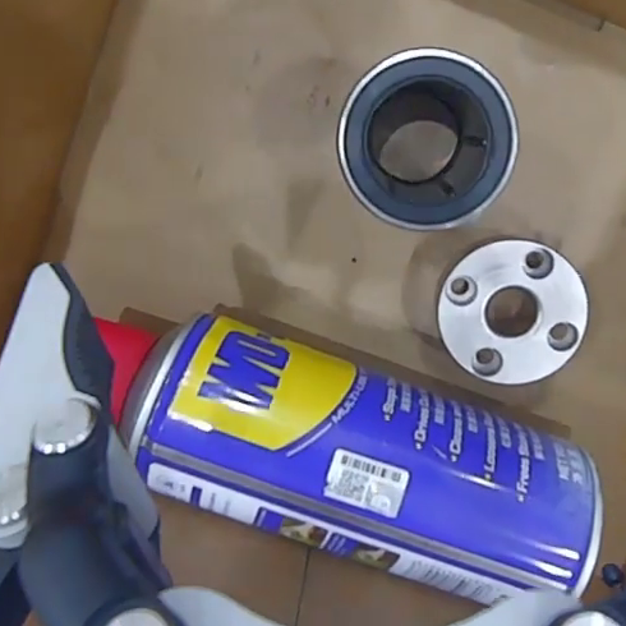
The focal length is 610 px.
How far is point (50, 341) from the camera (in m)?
0.090
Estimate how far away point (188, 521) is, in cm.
21.0
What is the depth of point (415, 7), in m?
0.229
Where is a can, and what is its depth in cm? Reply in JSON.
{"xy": [256, 427], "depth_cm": 19.5}
